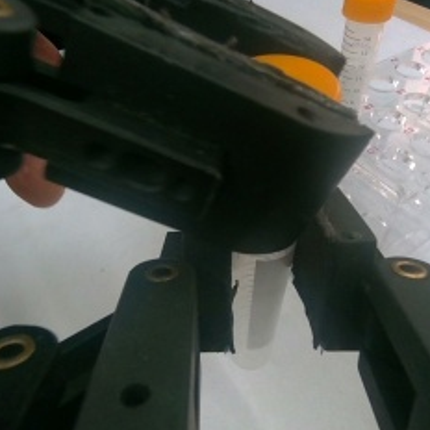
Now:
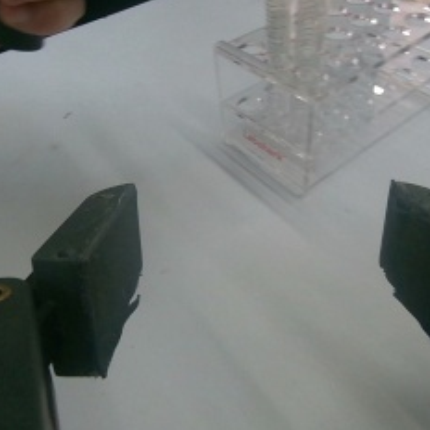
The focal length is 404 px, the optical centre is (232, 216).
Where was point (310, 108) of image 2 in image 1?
[395, 206]
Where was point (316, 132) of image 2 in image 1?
[392, 229]
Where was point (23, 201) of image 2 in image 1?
[18, 259]
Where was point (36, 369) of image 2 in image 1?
on the gripper
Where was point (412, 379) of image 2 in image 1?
out of view
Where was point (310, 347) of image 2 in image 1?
out of view
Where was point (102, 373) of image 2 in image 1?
on the gripper
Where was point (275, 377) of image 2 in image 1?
out of view
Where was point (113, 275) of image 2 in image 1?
on the gripper
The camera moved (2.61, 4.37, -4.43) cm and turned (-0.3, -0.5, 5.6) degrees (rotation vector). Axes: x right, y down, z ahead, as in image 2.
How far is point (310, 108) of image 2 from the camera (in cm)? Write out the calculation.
In image 1: (395, 206)
Lens distortion: small
With the camera's turn undone = (395, 206) rotated by (0.3, 0.5, -5.6) degrees = (397, 188)
Shift in x = 397 - 310 = 87 px
Pixels from centre = 397 - 232 = 165 px
Depth = (focal length * move right - pixels from centre * move ahead) / shift = (404 * 2.61 - 165 * (-4.43)) / 87 = (1054.44 - (-730.95)) / 87 = 1785.39 / 87 = 20.5 cm
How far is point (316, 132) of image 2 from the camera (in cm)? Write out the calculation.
In image 1: (392, 229)
Lens distortion: small
With the camera's turn undone = (392, 229) rotated by (0.3, 0.5, -5.6) degrees = (396, 211)
Shift in x = 396 - 316 = 80 px
Pixels from centre = 396 - 232 = 164 px
Depth = (focal length * move right - pixels from centre * move ahead) / shift = (404 * 2.61 - 164 * (-4.43)) / 80 = (1054.44 - (-726.52)) / 80 = 1780.96 / 80 = 22.3 cm
